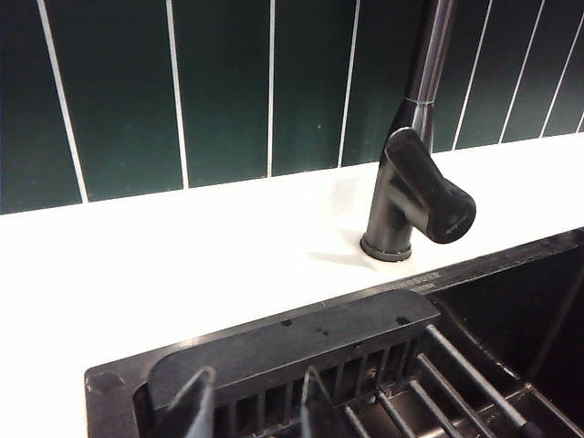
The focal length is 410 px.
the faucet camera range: 29.2 cm.
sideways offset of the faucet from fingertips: 11.1 cm right.
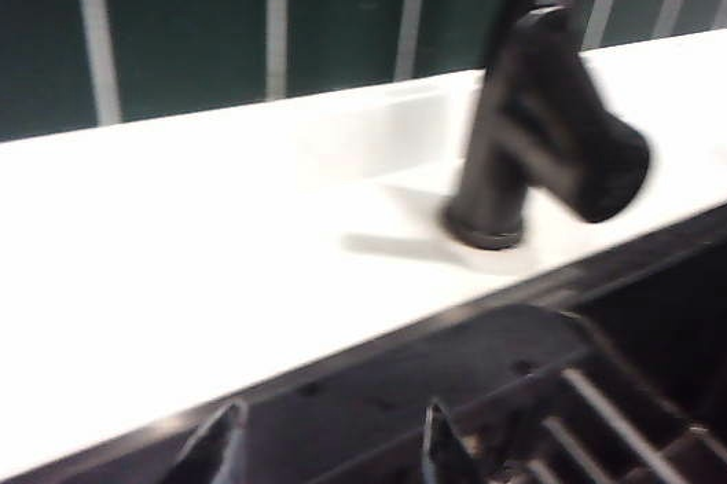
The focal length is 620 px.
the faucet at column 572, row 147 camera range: 23.0 cm.
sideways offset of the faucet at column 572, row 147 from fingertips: 7.3 cm right.
